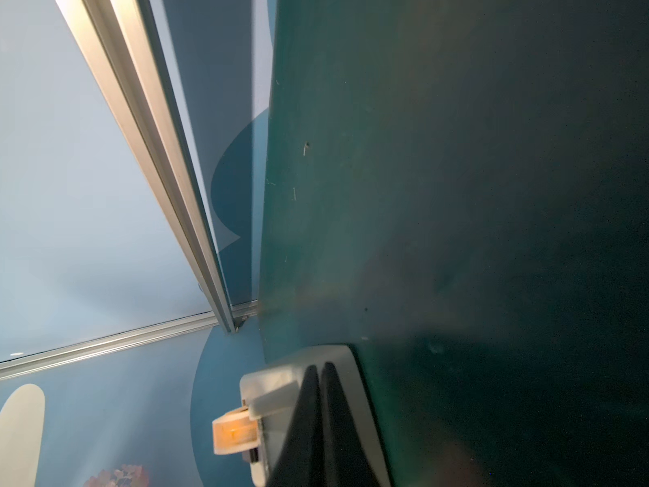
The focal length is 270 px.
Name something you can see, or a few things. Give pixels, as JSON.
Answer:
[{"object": "beige tape dispenser", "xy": [274, 390]}]

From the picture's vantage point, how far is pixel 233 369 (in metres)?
0.727

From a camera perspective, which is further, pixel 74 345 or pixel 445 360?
pixel 74 345

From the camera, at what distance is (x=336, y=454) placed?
0.205 ft

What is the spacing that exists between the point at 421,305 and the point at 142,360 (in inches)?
32.64

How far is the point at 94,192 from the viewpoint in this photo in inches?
11.03

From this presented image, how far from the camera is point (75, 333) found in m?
0.590

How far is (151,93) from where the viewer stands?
14.8cm

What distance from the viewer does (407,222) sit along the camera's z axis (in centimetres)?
7.3

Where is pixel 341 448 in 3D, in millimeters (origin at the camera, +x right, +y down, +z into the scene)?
(4, 44, 64)

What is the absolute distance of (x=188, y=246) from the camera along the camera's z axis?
0.309m

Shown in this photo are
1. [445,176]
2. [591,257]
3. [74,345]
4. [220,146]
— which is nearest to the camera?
[591,257]

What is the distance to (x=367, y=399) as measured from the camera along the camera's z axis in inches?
4.32

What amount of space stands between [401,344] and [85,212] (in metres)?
0.377

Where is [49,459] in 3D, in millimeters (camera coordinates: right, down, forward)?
(-592, 432, 574)

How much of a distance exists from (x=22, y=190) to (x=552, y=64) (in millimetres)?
399

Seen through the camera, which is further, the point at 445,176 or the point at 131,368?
the point at 131,368

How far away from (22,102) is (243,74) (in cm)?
16.7
